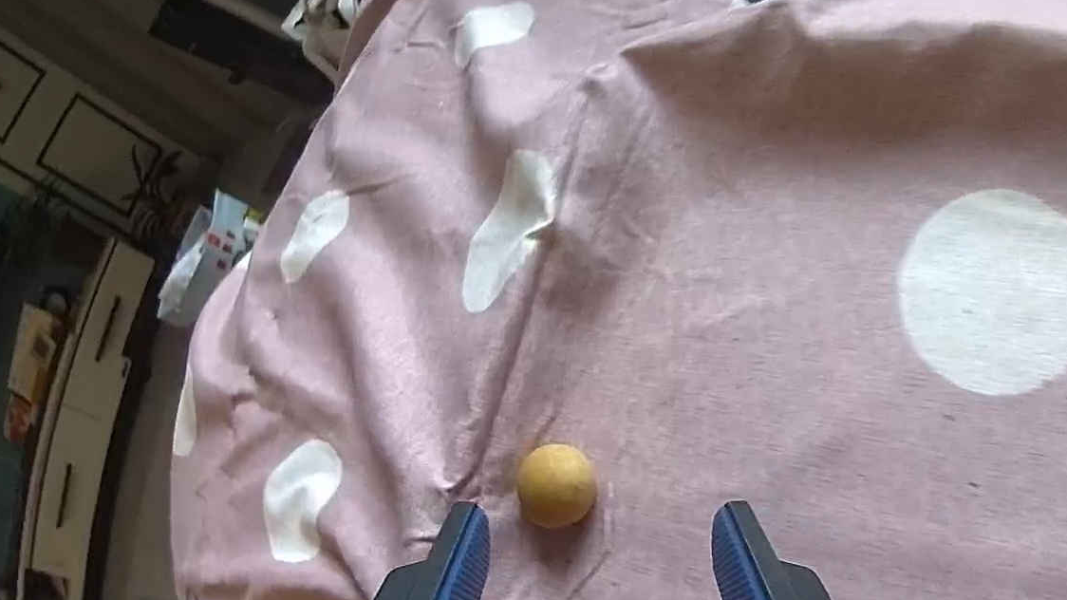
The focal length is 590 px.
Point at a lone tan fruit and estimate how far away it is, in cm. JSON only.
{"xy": [556, 486], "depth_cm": 18.1}
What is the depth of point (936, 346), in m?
0.156
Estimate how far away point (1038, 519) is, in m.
0.124
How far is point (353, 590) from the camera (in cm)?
22.6
